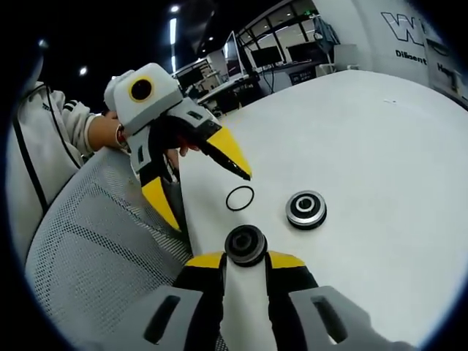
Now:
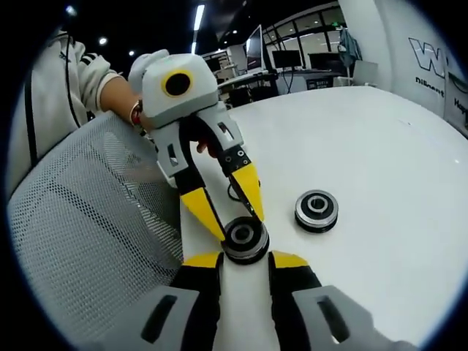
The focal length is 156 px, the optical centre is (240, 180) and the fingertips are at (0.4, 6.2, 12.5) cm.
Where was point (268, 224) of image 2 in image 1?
[264, 228]
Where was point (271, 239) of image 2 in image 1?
[268, 242]
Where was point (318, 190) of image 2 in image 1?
[305, 191]
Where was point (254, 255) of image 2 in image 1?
[254, 258]
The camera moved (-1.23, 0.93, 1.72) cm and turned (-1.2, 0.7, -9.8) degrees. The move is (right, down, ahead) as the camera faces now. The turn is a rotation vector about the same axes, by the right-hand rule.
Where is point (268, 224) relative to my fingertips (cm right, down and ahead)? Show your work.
Match in image 1: (264, 228)
Lens distortion: small
With the camera's turn undone = (264, 228) rotated by (1.2, -0.7, 9.8) degrees = (254, 228)
Parallax in x = 254 - 268 = -14 px
Pixels from centre = 254 - 240 = 14 px
Depth = (focal length · move right - pixels from centre · move ahead) / parallax = (156 · (-1.23) - 14 · 1.72) / (-14) = (-191.88 - 24.08) / (-14) = -215.96 / (-14) = 15.4 cm
Right of the camera ≈ 2.8 cm
Down from the camera ≈ 4.5 cm
Offset = (right, down, depth) - fingertips = (2.8, 4.5, 15.4) - (0.4, 6.2, 12.5) = (2.4, -1.7, 2.9) cm
Between the fingers? no
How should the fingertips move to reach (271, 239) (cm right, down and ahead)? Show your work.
Match in image 1: (268, 242)
Lens distortion: small
With the camera's turn undone = (268, 242) rotated by (1.2, -0.7, 9.8) degrees = (255, 242)
Parallax in x = 255 - 271 = -16 px
Pixels from centre = 255 - 240 = 15 px
Depth = (focal length · move right - pixels from centre · move ahead) / parallax = (156 · (-1.23) - 15 · 1.72) / (-16) = (-191.88 - 25.8) / (-16) = -217.68 / (-16) = 13.6 cm
Right of the camera ≈ 2.9 cm
Down from the camera ≈ 5.5 cm
Offset = (right, down, depth) - fingertips = (2.9, 5.5, 13.6) - (0.4, 6.2, 12.5) = (2.5, -0.7, 1.1) cm
Between the fingers? maybe
